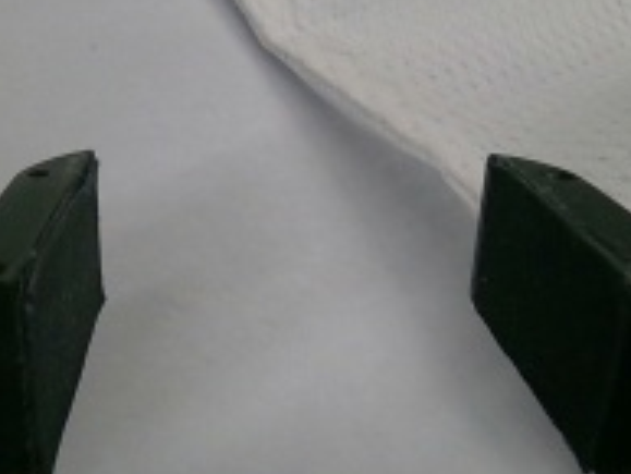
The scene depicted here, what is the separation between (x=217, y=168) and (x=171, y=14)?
43 mm

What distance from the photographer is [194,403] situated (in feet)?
0.444

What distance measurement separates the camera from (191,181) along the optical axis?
0.154 meters

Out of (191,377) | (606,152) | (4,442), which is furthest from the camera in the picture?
(606,152)

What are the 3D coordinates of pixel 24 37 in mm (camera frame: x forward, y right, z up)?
(150, -65, 45)

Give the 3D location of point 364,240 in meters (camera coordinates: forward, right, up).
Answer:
(0.167, 0.011, -0.001)

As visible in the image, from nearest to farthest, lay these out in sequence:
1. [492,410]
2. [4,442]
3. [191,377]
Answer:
[4,442] < [191,377] < [492,410]

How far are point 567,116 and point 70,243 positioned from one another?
15.8 centimetres

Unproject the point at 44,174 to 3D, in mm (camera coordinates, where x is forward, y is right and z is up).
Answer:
(94, -37, 8)

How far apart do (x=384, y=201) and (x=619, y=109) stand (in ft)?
0.262

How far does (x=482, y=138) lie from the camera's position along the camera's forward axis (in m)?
0.189

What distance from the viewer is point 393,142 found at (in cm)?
17.8

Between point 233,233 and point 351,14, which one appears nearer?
point 233,233

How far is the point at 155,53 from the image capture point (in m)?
0.163

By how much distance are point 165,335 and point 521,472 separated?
0.266 ft

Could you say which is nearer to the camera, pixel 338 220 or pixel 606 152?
pixel 338 220

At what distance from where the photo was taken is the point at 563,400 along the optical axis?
0.294 feet

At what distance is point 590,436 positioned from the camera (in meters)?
0.085

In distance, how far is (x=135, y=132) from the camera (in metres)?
0.153

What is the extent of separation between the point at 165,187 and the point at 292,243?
0.101ft

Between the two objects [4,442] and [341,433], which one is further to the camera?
[341,433]

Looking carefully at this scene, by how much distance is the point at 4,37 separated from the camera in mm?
148
